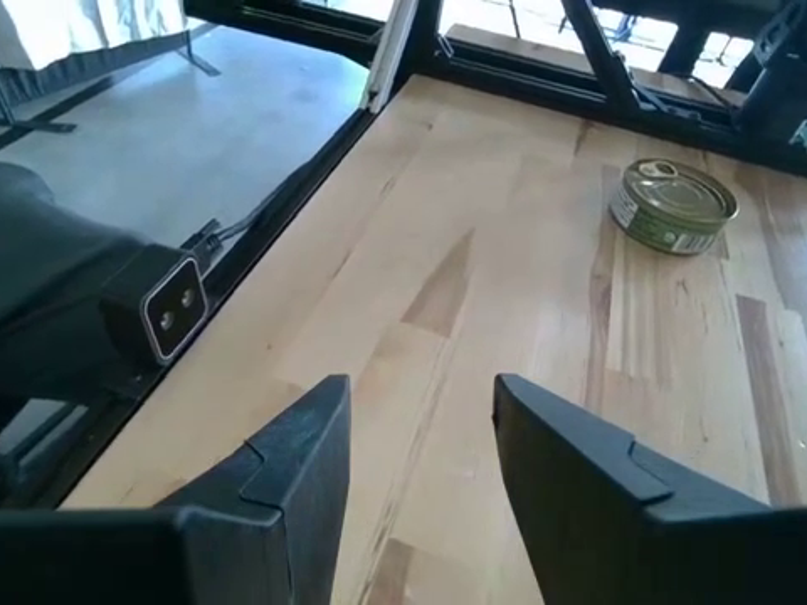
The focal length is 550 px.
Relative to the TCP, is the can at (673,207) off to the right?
Yep
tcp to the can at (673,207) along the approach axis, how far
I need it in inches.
12.0
